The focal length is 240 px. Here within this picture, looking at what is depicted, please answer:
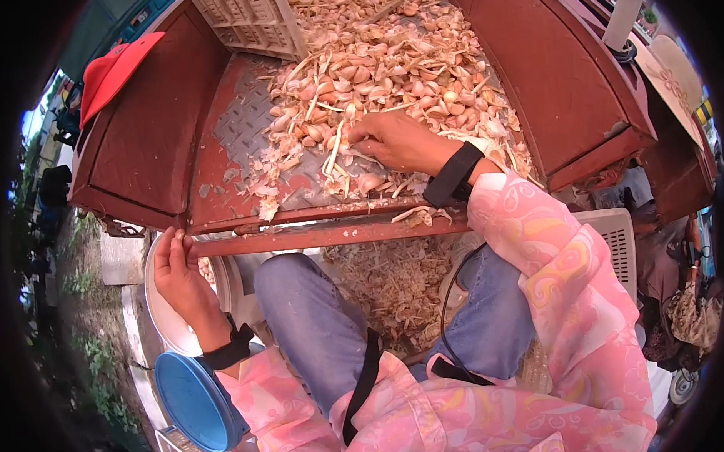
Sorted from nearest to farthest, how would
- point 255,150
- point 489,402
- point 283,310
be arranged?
point 489,402
point 283,310
point 255,150

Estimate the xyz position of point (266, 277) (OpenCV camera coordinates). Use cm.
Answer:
(-14.2, 7.5, 32.5)

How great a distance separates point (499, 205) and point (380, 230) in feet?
0.540

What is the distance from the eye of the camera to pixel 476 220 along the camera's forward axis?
0.792 feet

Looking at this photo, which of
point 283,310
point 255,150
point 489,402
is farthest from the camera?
point 255,150

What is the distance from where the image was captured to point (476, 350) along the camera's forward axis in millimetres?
290

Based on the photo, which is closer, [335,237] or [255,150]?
[335,237]

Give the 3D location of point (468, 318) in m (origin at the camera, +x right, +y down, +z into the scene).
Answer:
(0.160, 0.140, 0.312)

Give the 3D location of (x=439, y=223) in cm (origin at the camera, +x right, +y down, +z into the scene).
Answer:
(11.0, -0.4, 32.6)

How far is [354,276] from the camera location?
2.327 feet

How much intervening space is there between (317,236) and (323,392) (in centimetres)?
26.2

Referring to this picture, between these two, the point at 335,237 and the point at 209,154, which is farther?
the point at 209,154

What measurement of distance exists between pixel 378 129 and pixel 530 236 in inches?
7.63

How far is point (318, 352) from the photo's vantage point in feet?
1.035

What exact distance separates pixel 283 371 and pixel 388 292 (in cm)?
41.9

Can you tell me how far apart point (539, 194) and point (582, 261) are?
0.080m

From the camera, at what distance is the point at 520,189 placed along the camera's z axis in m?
0.188

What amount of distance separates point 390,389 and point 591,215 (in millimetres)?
604

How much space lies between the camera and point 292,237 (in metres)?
0.324

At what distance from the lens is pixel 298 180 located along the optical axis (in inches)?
13.28

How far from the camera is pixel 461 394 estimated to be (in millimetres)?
207

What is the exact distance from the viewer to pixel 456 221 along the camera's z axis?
1.065 ft

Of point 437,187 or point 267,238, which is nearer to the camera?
point 437,187
